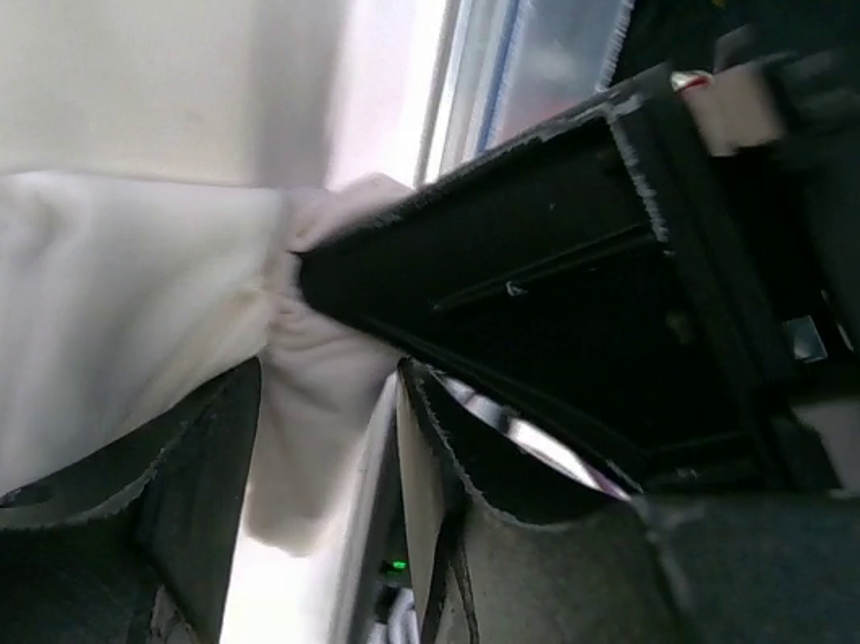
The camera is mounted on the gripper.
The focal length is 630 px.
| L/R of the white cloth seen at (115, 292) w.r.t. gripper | Left. |
